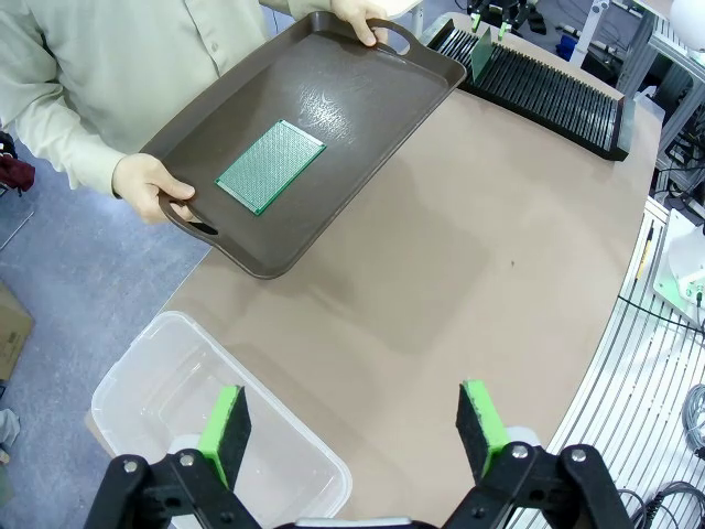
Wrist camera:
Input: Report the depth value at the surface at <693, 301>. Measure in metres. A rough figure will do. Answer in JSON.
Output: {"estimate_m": 0.64}
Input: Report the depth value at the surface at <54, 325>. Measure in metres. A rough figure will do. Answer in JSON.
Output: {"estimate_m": 1.47}
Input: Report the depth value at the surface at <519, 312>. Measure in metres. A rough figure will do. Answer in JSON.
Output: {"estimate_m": 0.55}
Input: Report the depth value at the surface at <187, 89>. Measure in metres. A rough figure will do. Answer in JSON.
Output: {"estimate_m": 0.55}
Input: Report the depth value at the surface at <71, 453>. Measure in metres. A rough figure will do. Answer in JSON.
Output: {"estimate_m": 1.26}
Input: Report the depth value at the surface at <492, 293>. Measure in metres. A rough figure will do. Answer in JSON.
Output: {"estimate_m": 0.56}
